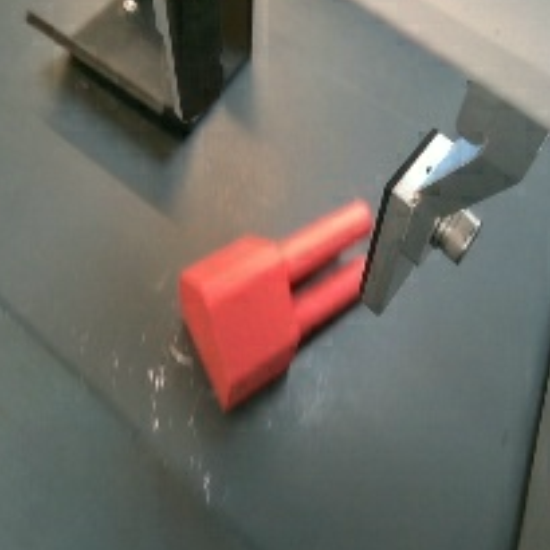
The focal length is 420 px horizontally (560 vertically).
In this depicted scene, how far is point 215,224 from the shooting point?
26.4 cm

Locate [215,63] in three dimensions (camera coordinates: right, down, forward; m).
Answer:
(-0.023, -0.063, 0.162)

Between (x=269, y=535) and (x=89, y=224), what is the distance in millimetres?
172

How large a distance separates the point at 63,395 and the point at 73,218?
0.316ft

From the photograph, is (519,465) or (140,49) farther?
(140,49)

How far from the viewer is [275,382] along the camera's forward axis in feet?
0.74

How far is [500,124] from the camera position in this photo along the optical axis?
0.08 metres

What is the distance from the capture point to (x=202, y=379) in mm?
224

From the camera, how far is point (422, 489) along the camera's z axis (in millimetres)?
212

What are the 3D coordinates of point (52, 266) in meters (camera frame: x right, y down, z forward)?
(-0.132, -0.004, 0.242)

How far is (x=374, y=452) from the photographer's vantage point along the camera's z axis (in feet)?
0.71

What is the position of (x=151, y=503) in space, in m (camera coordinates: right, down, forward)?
(-0.053, 0.073, 0.177)

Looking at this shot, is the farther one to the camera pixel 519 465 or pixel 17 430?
pixel 519 465

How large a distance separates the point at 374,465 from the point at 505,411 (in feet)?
0.26

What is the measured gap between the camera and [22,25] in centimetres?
32.6

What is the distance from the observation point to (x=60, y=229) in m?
0.25

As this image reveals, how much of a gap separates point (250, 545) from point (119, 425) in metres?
0.07

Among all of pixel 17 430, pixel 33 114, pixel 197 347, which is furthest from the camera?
pixel 33 114

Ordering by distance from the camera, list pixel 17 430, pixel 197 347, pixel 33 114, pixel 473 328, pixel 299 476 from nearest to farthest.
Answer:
pixel 17 430 → pixel 299 476 → pixel 197 347 → pixel 473 328 → pixel 33 114

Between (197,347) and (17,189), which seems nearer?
(197,347)

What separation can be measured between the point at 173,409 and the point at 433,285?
16.3 cm

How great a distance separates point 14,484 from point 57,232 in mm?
132

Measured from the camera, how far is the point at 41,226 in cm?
25.2
